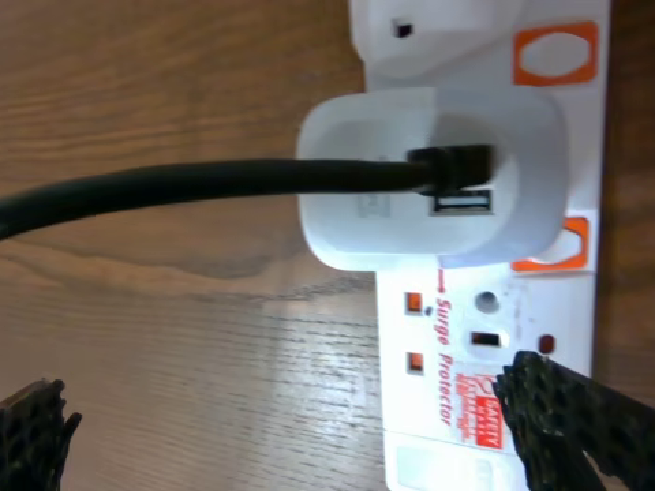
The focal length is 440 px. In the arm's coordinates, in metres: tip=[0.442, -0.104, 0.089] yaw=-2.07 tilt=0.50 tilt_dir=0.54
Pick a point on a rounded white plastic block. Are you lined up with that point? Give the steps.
Rounded white plastic block: pixel (414, 34)
Where the gripper would land: (370, 288)
Offset right in the image ≈ 0.016 m
Offset up in the image ≈ 0.090 m
Image right, in the arm's axes = (cos(yaw), sin(yaw)) = (cos(-2.07), sin(-2.07)) = (-0.479, -0.878)
Image up, in the arm's axes = (-sin(yaw), cos(yaw)) = (0.878, -0.479)
Move = offset right × image right + offset up × image up = 0.016 × (-0.479, -0.878) + 0.090 × (0.878, -0.479) = (0.071, -0.057) m
Goal = tip + move = (0.442, -0.104) + (0.071, -0.057) = (0.513, -0.161) m
Distance to move = √(0.071² + (-0.057)²) = 0.091 m
Lined up (within 0.02 m)? 0.091 ≥ 0.02, so no
